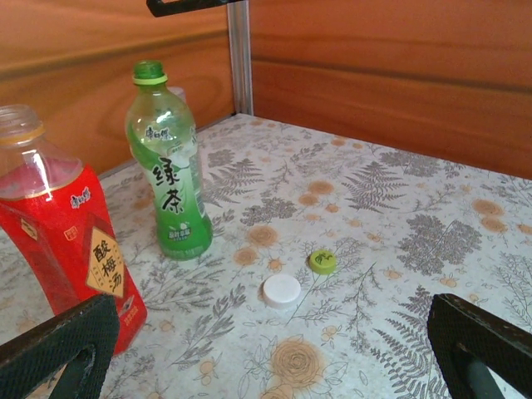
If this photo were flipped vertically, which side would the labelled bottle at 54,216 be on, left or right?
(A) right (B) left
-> B
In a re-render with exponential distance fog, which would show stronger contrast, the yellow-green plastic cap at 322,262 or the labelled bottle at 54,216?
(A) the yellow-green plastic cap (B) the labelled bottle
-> B
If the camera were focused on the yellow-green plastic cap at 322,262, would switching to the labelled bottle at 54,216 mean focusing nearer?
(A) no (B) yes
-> B
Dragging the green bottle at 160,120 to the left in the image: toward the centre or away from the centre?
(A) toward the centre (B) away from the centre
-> B
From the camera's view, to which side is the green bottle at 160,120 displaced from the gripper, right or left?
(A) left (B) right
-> A
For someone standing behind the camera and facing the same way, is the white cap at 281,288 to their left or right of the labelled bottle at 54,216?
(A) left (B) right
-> B
